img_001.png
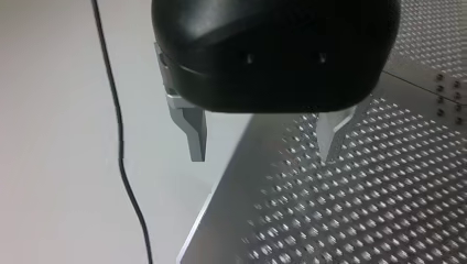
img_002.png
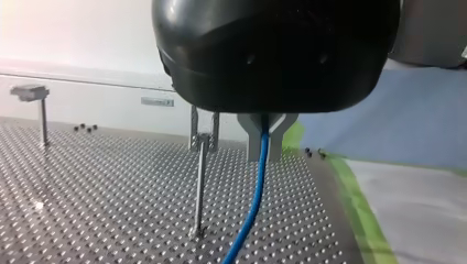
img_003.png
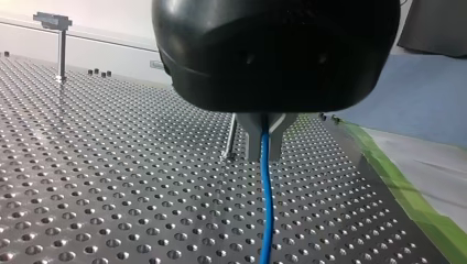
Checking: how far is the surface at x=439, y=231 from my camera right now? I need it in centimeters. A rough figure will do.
32
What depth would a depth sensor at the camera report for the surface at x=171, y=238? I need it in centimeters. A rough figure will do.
23
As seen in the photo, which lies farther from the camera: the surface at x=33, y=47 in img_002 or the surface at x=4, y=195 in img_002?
surface at x=33, y=47 in img_002
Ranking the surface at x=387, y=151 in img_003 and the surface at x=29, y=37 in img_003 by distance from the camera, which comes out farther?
surface at x=29, y=37 in img_003
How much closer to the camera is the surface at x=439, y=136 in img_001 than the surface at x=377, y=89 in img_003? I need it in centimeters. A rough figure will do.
56
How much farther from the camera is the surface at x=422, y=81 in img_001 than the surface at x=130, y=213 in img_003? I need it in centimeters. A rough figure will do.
29
